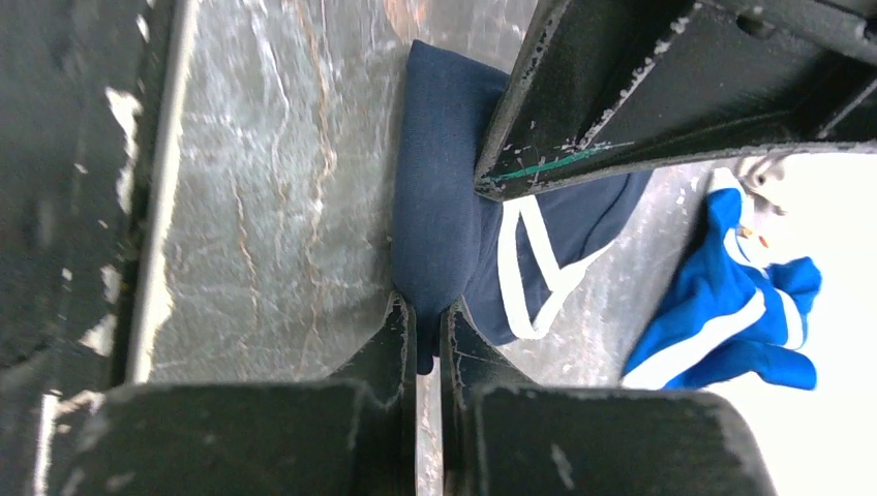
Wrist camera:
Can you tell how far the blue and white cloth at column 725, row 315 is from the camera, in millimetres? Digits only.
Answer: 336
